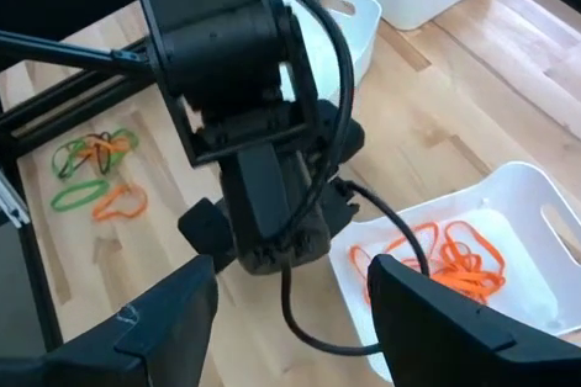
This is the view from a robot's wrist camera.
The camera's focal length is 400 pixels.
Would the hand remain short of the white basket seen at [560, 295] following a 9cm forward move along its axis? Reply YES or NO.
YES
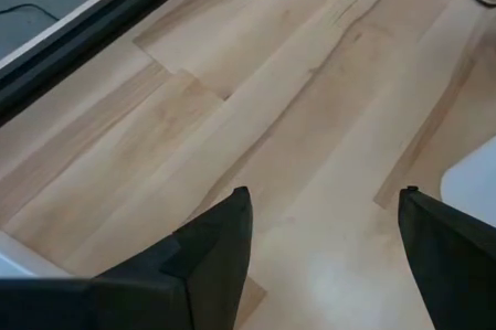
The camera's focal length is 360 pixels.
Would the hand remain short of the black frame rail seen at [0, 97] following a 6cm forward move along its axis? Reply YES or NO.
YES
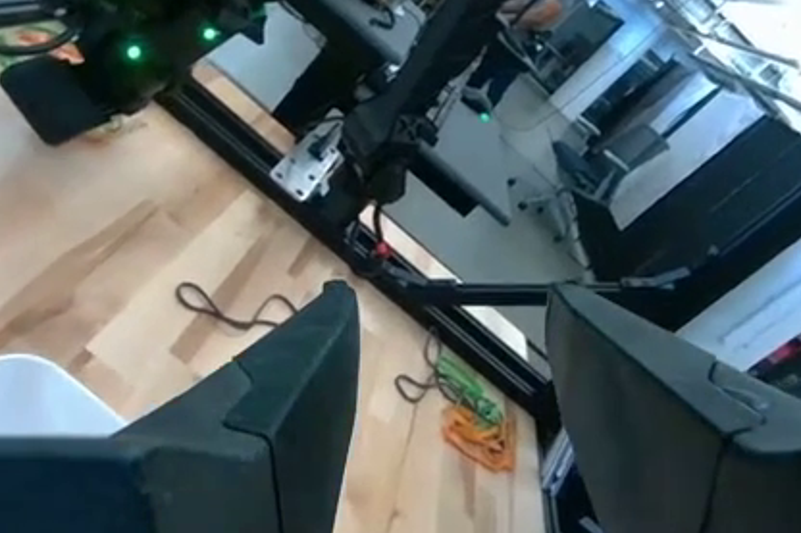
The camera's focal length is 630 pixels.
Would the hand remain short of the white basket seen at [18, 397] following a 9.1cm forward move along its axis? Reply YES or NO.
YES
